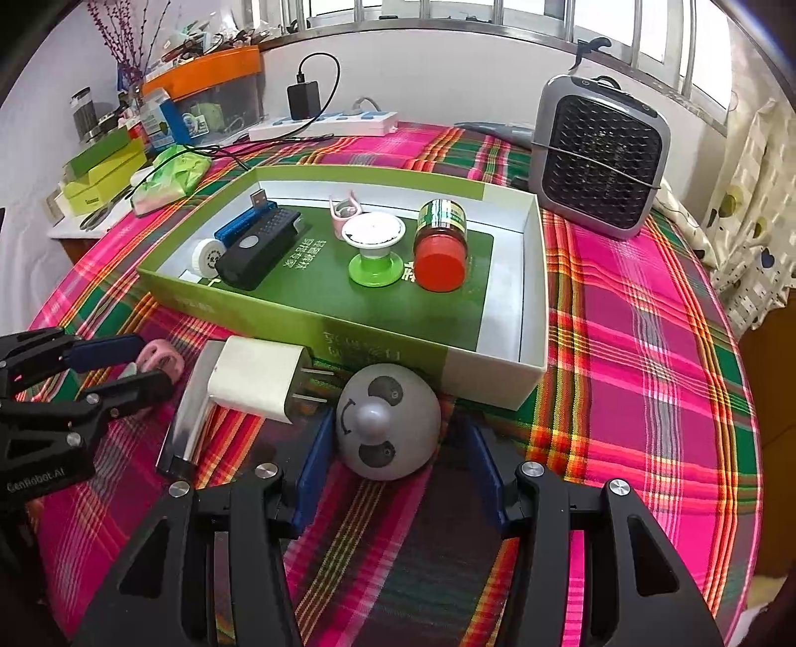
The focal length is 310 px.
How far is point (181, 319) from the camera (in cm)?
16.3
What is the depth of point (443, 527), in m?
0.098
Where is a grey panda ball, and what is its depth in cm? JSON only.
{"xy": [388, 428], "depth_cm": 10.1}
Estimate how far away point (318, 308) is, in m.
0.162
